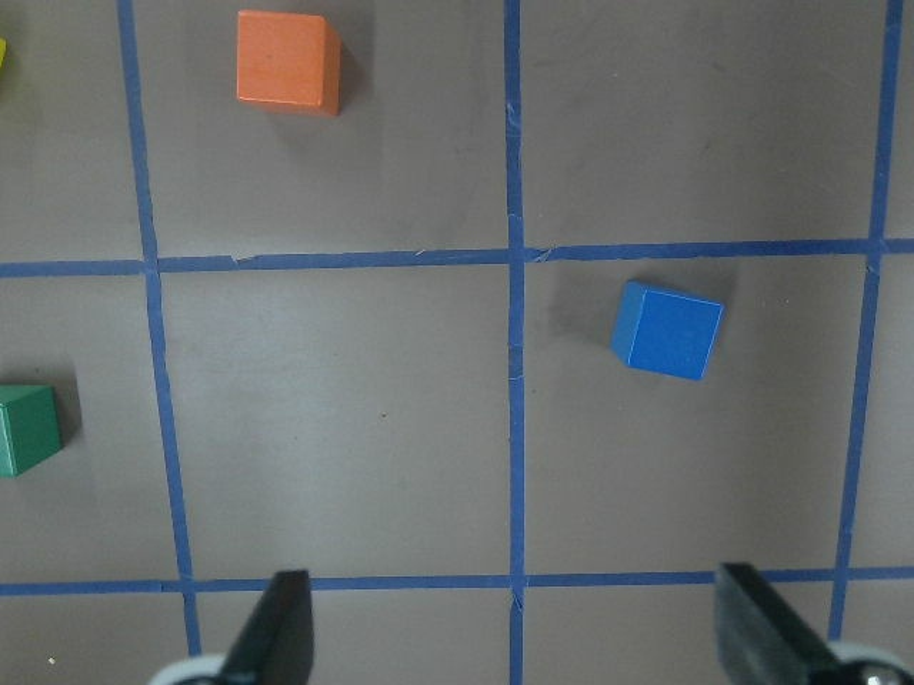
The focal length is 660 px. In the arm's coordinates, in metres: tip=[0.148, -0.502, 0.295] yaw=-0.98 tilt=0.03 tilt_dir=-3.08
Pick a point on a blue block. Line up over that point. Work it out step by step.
Blue block: at (664, 334)
Spot straight below the gripper: (484, 367)
Offset right in the image ≈ 0.107 m
Offset up in the image ≈ 0.027 m
Image right, in the arm's axes = (cos(yaw), sin(yaw)) = (cos(-0.98), sin(-0.98)) = (0.557, -0.830)
Image up, in the arm's axes = (-sin(yaw), cos(yaw)) = (0.830, 0.557)
Move = offset right * image right + offset up * image up = 0.107 * (0.557, -0.830) + 0.027 * (0.830, 0.557) = (0.082, -0.074) m
Target = tip + move = (0.148, -0.502) + (0.082, -0.074) = (0.230, -0.576) m
Length of the move = sqrt(0.082^2 + (-0.074)^2) = 0.110 m
Lined up before moving (within 0.02 m)? 0.110 >= 0.02, so no
